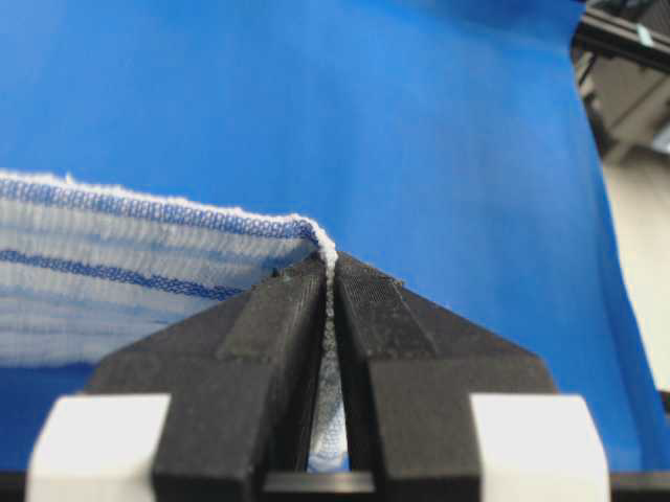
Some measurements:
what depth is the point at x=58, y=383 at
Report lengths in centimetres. About 24 cm.
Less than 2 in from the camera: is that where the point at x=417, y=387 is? no
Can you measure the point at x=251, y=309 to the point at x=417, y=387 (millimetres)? That's roughly 38 mm.
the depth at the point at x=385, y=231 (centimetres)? It's 34 cm away.
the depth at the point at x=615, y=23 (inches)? The depth is 20 in.
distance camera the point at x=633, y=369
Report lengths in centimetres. Depth: 33 cm.
